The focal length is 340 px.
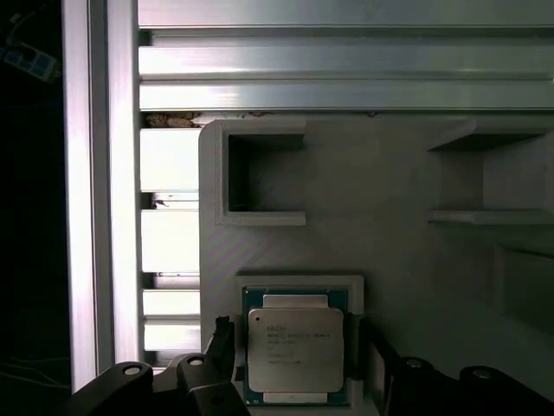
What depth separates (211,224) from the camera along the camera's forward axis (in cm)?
16.5

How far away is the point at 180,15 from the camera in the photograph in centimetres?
16.7

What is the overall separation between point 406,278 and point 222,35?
14.8cm

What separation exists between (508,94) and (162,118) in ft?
0.561

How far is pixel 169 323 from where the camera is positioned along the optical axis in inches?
6.77

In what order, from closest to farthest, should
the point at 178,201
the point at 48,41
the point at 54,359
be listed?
the point at 178,201
the point at 48,41
the point at 54,359

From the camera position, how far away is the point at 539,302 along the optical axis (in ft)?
0.461

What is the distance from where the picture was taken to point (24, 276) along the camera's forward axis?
994 mm

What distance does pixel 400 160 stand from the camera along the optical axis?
0.162 meters

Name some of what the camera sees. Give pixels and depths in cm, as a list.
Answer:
- grey fixture (389,243): 16.3 cm
- cpu (295,341): 14.9 cm

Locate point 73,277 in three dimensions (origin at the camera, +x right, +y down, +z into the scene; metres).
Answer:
(-0.101, 0.031, 0.170)

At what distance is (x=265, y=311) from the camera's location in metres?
0.150

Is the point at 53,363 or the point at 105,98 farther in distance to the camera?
the point at 53,363

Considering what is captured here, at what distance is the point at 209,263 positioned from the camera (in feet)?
0.541

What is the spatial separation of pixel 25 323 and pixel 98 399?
118.7 centimetres

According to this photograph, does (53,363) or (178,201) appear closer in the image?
(178,201)

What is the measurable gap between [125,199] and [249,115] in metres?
0.075

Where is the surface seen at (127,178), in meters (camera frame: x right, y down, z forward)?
(-0.073, -0.018, 0.169)
